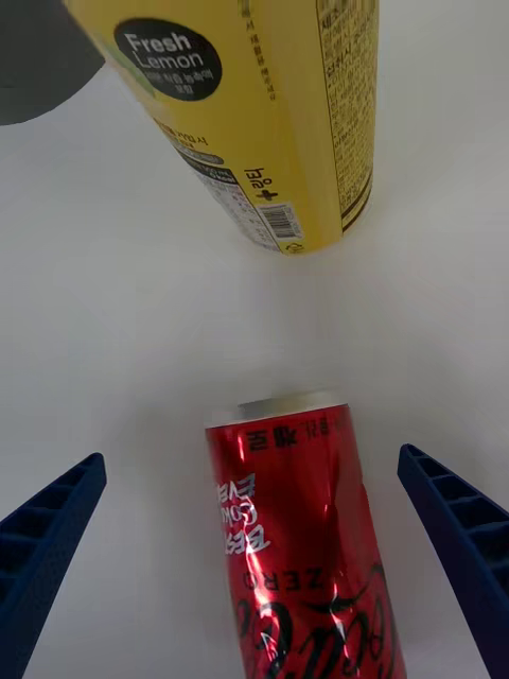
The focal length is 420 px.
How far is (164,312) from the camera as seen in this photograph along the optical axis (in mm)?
198

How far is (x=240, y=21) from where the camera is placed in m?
0.066

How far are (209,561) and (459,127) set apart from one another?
21.3cm

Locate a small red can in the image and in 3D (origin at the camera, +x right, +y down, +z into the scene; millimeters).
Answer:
[297,530], at (13, 56, 122)

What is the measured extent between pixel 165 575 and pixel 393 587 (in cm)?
9.7

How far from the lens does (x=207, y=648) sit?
176 millimetres

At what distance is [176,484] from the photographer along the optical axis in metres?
0.187

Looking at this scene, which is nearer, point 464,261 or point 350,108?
point 350,108

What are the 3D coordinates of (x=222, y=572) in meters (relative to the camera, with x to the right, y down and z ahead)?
(-0.013, 0.100, 0.178)

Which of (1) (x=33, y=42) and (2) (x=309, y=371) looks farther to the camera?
(1) (x=33, y=42)

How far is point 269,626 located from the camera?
0.398 feet

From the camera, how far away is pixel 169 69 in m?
0.075

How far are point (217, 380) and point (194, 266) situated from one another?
0.055 m

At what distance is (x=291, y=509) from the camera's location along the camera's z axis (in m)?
0.123

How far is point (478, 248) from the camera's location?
16.6 centimetres

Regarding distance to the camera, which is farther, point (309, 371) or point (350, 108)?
point (309, 371)

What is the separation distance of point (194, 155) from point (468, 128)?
0.422ft

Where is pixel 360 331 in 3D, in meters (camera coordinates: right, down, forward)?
(0.045, -0.004, 0.174)
